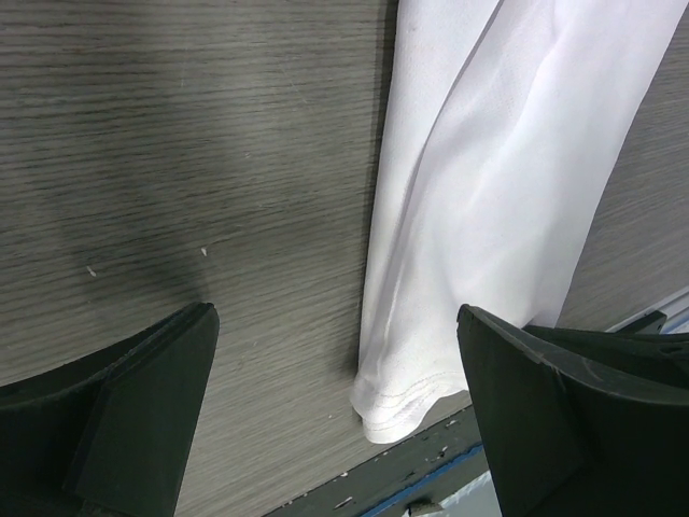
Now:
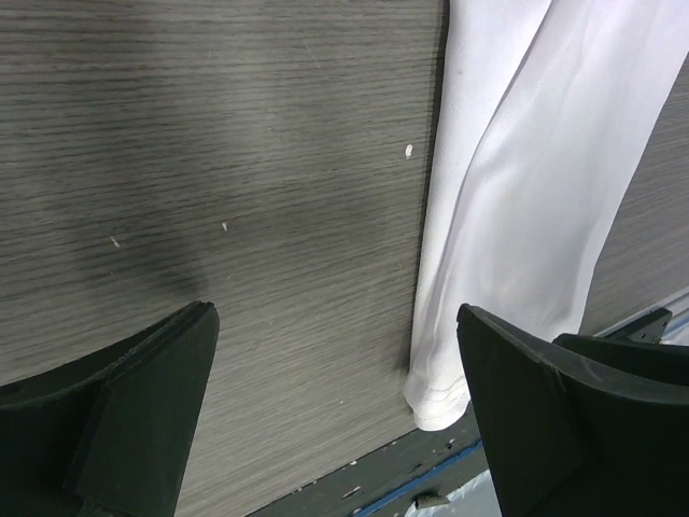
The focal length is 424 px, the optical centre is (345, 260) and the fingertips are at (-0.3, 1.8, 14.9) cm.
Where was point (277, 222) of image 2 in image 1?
[258, 245]
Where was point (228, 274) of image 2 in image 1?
[211, 297]
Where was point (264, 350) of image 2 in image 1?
[249, 370]
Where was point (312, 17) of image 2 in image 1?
[288, 41]
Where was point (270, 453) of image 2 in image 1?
[259, 469]
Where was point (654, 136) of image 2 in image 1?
[643, 144]
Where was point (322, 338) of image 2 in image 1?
[308, 356]
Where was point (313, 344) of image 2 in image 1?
[300, 361]
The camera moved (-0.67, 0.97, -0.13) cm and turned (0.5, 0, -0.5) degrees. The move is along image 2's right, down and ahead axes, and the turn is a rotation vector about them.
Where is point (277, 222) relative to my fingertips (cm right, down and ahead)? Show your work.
Match in image 1: (258, 245)
Lens distortion: small
Without the rotation = (258, 245) rotated by (-0.5, 0, 0.5) degrees = (258, 248)
Shift in y = 248 − 222 = 26 px
Pixels from centre = 248 − 260 = -12 px
Depth = (focal length × move down − pixels from centre × move ahead) ÷ shift = (424 × 0.97 − (-12) × (-0.13)) ÷ 26 = (411.28 − 1.56) ÷ 26 = 409.72 ÷ 26 = 15.8 cm
Right of the camera = (x − centre x) × depth ÷ focal length = (277 − 345) × 15.8 ÷ 424 = -2.5 cm
Down from the camera = (y − centre y) × depth ÷ focal length = (222 − 260) × 15.8 ÷ 424 = -1.4 cm
Offset = (right, down, depth) − fingertips = (-2.5, -1.4, 15.8) − (-0.3, 1.8, 14.9) = (-2.2, -3.2, 0.9) cm
Would closing now pinch that exact spot? no
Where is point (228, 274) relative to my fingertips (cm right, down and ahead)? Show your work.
Match in image 1: (211, 297)
Lens distortion: small
Without the rotation = (211, 297) rotated by (-0.5, 0, 0.5) degrees = (211, 300)
Shift in y = 300 − 274 = 26 px
Pixels from centre = 300 − 260 = 40 px
Depth = (focal length × move down − pixels from centre × move ahead) ÷ shift = (424 × 0.97 − 40 × (-0.13)) ÷ 26 = (411.28 − (-5.2)) ÷ 26 = 416.48 ÷ 26 = 16.0 cm
Right of the camera = (x − centre x) × depth ÷ focal length = (228 − 345) × 16.0 ÷ 424 = -4.4 cm
Down from the camera = (y − centre y) × depth ÷ focal length = (274 − 260) × 16.0 ÷ 424 = 0.5 cm
Offset = (right, down, depth) − fingertips = (-4.4, 0.5, 16.0) − (-0.3, 1.8, 14.9) = (-4.1, -1.3, 1.1) cm
Would closing now pinch that exact spot? no
